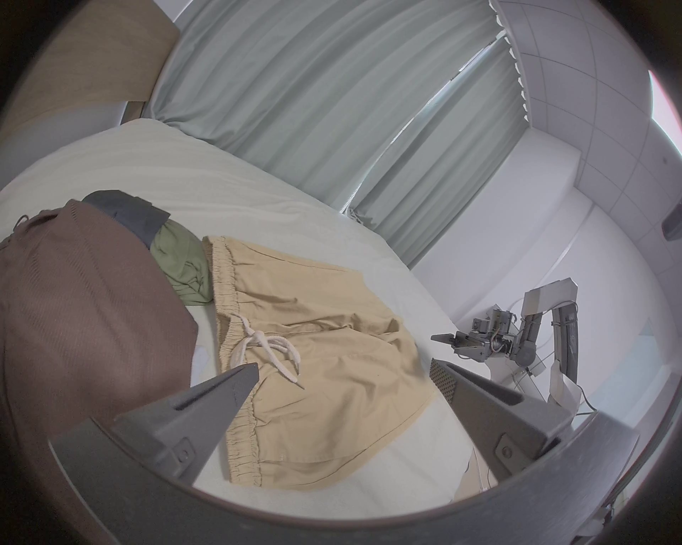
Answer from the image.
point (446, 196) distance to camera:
168.6 centimeters.
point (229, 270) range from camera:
22.4 centimeters.
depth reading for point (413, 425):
26.9 centimeters.
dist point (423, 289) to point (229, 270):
126.1 centimeters.
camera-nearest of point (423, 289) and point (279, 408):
Point (279, 408).
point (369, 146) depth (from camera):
110.5 centimeters.
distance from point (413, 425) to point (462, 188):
220.7 centimeters.
